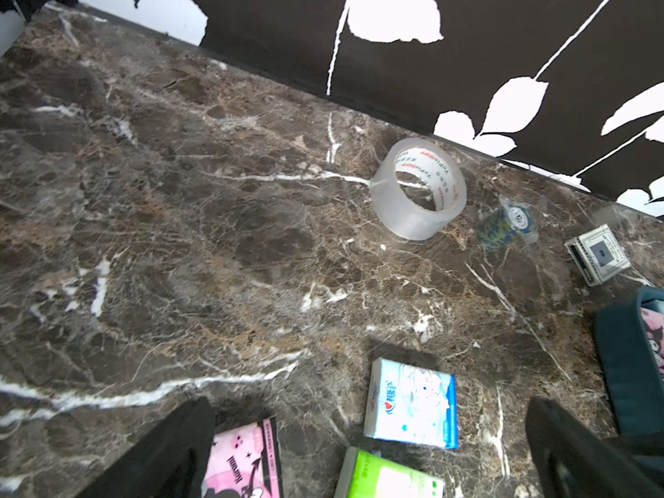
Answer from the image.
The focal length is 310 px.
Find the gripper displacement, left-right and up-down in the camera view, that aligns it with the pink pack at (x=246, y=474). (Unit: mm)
79 millimeters left, 121 millimeters down
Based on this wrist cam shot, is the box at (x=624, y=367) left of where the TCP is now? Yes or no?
No
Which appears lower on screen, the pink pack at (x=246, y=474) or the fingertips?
The pink pack at (x=246, y=474)
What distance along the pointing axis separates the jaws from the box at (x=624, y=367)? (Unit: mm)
190 millimeters
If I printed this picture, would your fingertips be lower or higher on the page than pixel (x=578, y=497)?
Higher
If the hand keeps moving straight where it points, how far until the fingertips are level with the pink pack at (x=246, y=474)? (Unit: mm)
48 millimeters
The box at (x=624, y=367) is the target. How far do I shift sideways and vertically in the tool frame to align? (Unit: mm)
281 millimeters right, 194 millimeters down
